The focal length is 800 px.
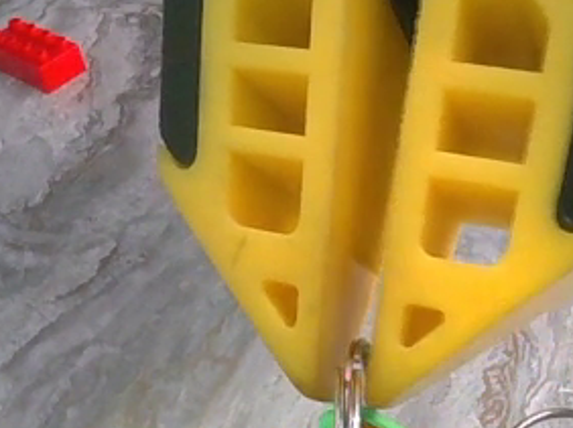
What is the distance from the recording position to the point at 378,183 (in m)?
0.119

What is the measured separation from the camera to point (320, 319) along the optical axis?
0.102 m

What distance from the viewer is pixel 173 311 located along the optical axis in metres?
0.356

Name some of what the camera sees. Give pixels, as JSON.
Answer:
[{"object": "keyring", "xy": [350, 406]}]

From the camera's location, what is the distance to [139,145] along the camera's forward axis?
17.61 inches

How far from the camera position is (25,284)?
1.250 feet

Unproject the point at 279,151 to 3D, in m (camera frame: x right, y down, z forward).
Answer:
(-0.001, -0.008, 0.101)

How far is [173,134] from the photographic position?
0.351 ft

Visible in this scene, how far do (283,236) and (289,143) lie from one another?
0.012 metres

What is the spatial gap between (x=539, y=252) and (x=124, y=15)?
19.96 inches

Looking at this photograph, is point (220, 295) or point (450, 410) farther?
point (220, 295)

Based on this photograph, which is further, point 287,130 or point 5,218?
point 5,218

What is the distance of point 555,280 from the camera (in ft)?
0.298

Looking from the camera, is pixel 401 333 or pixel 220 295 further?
pixel 220 295

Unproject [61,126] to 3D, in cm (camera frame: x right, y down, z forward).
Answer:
(-13.0, -5.1, 47.1)

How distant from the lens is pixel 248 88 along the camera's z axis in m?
0.105

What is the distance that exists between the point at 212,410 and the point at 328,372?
22.0 centimetres
